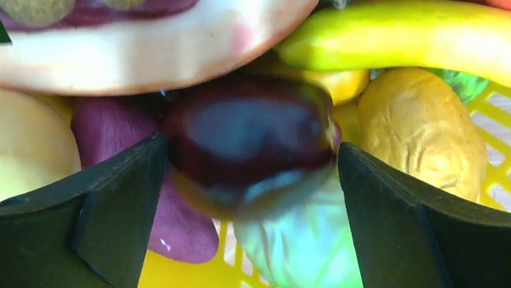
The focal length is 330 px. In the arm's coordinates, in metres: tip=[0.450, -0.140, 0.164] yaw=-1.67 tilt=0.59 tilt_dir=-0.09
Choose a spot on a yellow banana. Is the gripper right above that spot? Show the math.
Yellow banana: pixel (400, 32)
Going straight down, the gripper lands at: (251, 143)
Error right in the picture ≈ 0.069 m
Error up in the picture ≈ 0.049 m
Picture right, in the arm's axes = (cos(yaw), sin(yaw)) = (cos(-1.67), sin(-1.67)) = (-0.099, -0.995)
Picture up, in the arm's axes = (-sin(yaw), cos(yaw)) = (0.995, -0.099)
Move = error right × picture right + error up × picture up = 0.069 × (-0.099, -0.995) + 0.049 × (0.995, -0.099) = (0.042, -0.074) m
New position = tip + move = (0.450, -0.140) + (0.042, -0.074) = (0.492, -0.214) m
Distance to move = √(0.042² + (-0.074)²) = 0.085 m
Lined up (within 0.02 m)? 0.085 ≥ 0.02, so no
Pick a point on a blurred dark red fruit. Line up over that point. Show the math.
Blurred dark red fruit: pixel (248, 138)
Going straight down, the gripper lands at: (251, 143)
Error right in the picture ≈ -0.001 m
Error up in the picture ≈ 0.010 m
Picture right, in the arm's axes = (cos(yaw), sin(yaw)) = (cos(-1.67), sin(-1.67)) = (-0.099, -0.995)
Picture up, in the arm's axes = (-sin(yaw), cos(yaw)) = (0.995, -0.099)
Move = error right × picture right + error up × picture up = -0.001 × (-0.099, -0.995) + 0.010 × (0.995, -0.099) = (0.010, 0.000) m
New position = tip + move = (0.450, -0.140) + (0.010, 0.000) = (0.460, -0.140) m
Distance to move = √(0.010² + 0.000²) = 0.010 m
Lined up before the move (within 0.02 m)? 0.010 < 0.02, so yes
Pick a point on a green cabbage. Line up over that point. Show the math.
Green cabbage: pixel (307, 252)
Going straight down, the gripper lands at: (251, 143)
Error right in the picture ≈ 0.029 m
Error up in the picture ≈ -0.062 m
Picture right, in the arm's axes = (cos(yaw), sin(yaw)) = (cos(-1.67), sin(-1.67)) = (-0.099, -0.995)
Picture up, in the arm's axes = (-sin(yaw), cos(yaw)) = (0.995, -0.099)
Move = error right × picture right + error up × picture up = 0.029 × (-0.099, -0.995) + (-0.062) × (0.995, -0.099) = (-0.065, -0.023) m
New position = tip + move = (0.450, -0.140) + (-0.065, -0.023) = (0.385, -0.163) m
Distance to move = √((-0.065)² + (-0.023)²) = 0.069 m
Lined up before the move (within 0.02 m)? 0.069 ≥ 0.02, so no
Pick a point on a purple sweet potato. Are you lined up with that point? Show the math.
Purple sweet potato: pixel (113, 142)
Going straight down, the gripper lands at: (251, 143)
Error right in the picture ≈ -0.062 m
Error up in the picture ≈ 0.000 m
Picture right, in the arm's axes = (cos(yaw), sin(yaw)) = (cos(-1.67), sin(-1.67)) = (-0.099, -0.995)
Picture up, in the arm's axes = (-sin(yaw), cos(yaw)) = (0.995, -0.099)
Move = error right × picture right + error up × picture up = -0.062 × (-0.099, -0.995) + 0.000 × (0.995, -0.099) = (0.006, 0.062) m
New position = tip + move = (0.450, -0.140) + (0.006, 0.062) = (0.456, -0.078) m
Distance to move = √(0.006² + 0.062²) = 0.062 m
Lined up (within 0.02 m)? 0.062 ≥ 0.02, so no
